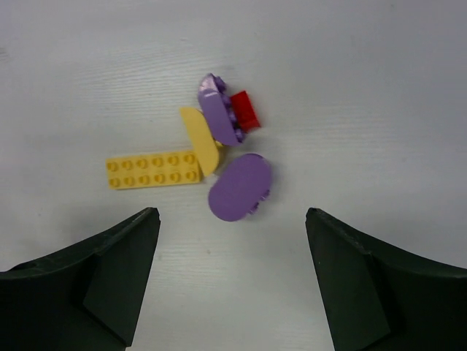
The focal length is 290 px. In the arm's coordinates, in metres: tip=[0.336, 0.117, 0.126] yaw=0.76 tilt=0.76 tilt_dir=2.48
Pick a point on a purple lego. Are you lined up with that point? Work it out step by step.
Purple lego: pixel (237, 193)
Where the gripper would land if lowered vertically: (249, 187)
Gap right in the picture ≈ -0.010 m
Gap up in the picture ≈ -0.005 m
Picture right, in the arm's axes = (cos(yaw), sin(yaw)) = (cos(0.76), sin(0.76)) = (0.725, 0.689)
Picture up, in the arm's axes = (-sin(yaw), cos(yaw)) = (-0.689, 0.725)
Move = gap right · picture right + gap up · picture up = -0.010 · (0.725, 0.689) + (-0.005) · (-0.689, 0.725) = (-0.004, -0.011) m
New position = tip + move = (0.336, 0.117) + (-0.004, -0.011) = (0.332, 0.106) m
Length of the move = √((-0.004)² + (-0.011)²) = 0.012 m
Lined up (within 0.02 m)? 0.012 < 0.02, so yes
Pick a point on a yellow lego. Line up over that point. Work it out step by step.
Yellow lego: pixel (177, 167)
Where the gripper would land if lowered vertically: (249, 187)
Gap right in the picture ≈ -0.070 m
Gap up in the picture ≈ 0.014 m
Picture right, in the arm's axes = (cos(yaw), sin(yaw)) = (cos(0.76), sin(0.76)) = (0.725, 0.689)
Picture up, in the arm's axes = (-sin(yaw), cos(yaw)) = (-0.689, 0.725)
Move = gap right · picture right + gap up · picture up = -0.070 · (0.725, 0.689) + 0.014 · (-0.689, 0.725) = (-0.060, -0.038) m
New position = tip + move = (0.336, 0.117) + (-0.060, -0.038) = (0.276, 0.079) m
Length of the move = √((-0.060)² + (-0.038)²) = 0.071 m
Lined up before the move (within 0.02 m)? 0.071 ≥ 0.02, so no
